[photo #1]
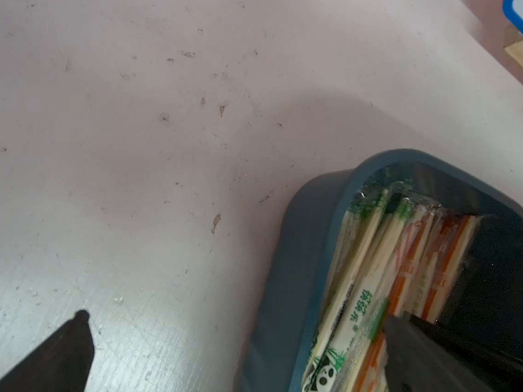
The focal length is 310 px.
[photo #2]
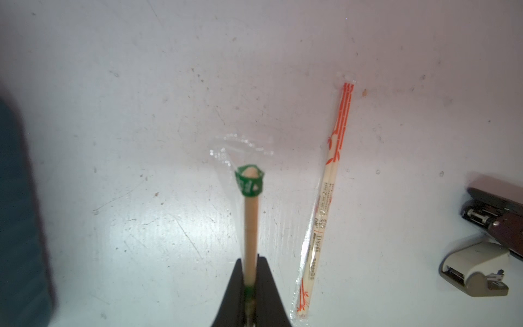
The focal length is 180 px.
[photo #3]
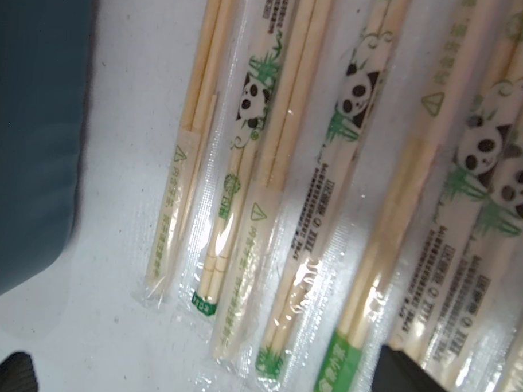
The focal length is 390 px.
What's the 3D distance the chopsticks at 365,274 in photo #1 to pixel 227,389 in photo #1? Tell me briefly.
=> I get 4.1in.
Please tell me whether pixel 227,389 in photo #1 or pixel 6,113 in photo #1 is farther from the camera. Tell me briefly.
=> Pixel 227,389 in photo #1.
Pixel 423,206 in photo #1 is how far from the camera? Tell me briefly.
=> About 8.6in from the camera.
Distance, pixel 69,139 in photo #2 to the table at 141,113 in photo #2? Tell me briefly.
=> Close to 2.3in.
